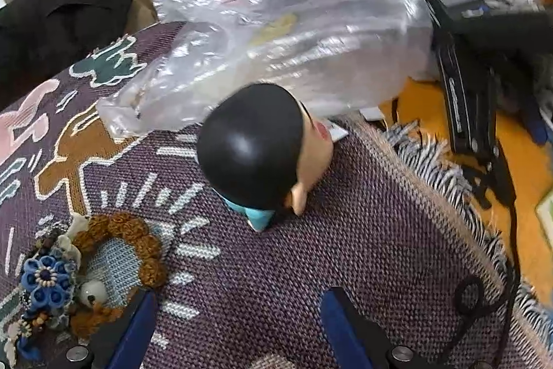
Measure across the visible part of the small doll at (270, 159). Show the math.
Real size ≈ 6.0 cm
Opposite edges: (215, 108), (307, 194)
Apparent size = √((307 - 215)² + (194 - 108)²) = 126 px
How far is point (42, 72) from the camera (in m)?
0.47
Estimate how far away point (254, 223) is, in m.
0.18
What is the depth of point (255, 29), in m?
0.20
